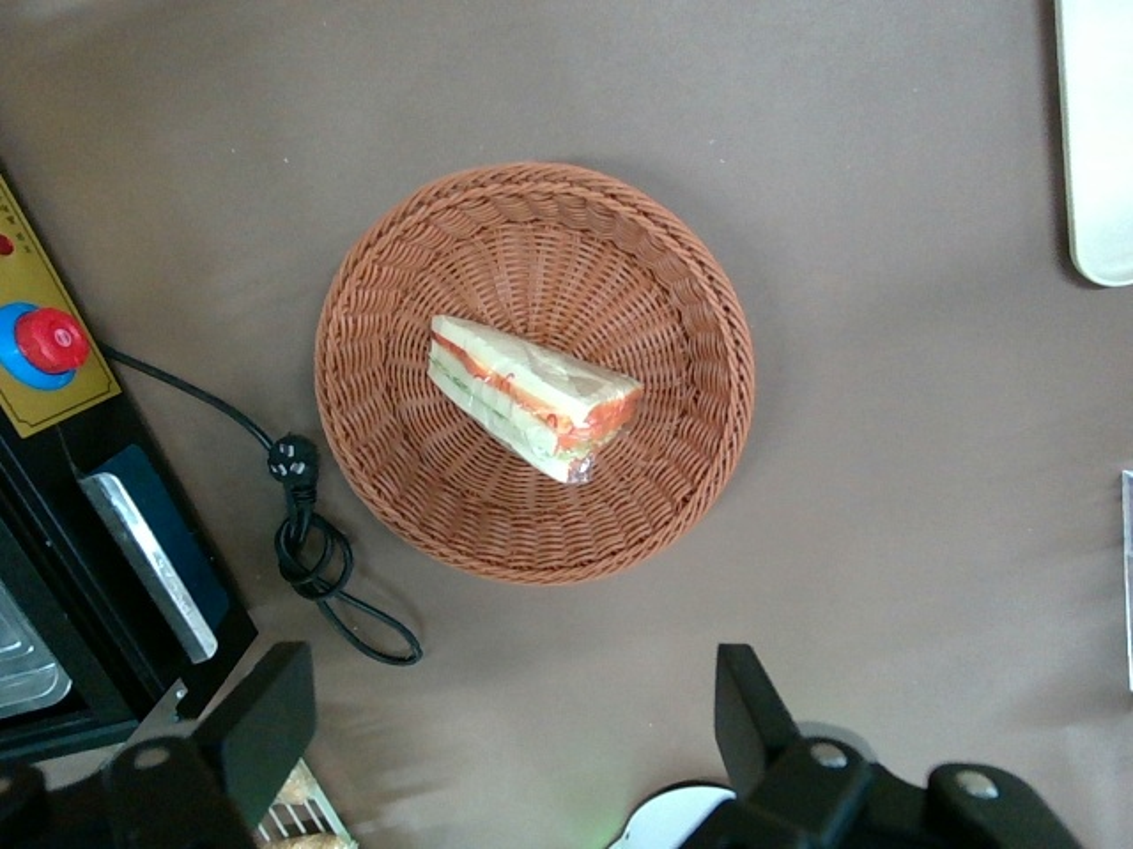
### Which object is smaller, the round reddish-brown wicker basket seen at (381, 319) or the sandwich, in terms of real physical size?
the sandwich

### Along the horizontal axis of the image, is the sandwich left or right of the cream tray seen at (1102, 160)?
left

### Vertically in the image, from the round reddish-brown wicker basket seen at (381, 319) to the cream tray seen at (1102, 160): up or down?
up

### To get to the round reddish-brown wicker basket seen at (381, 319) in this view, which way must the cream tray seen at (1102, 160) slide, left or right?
left

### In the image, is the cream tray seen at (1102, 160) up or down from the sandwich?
up

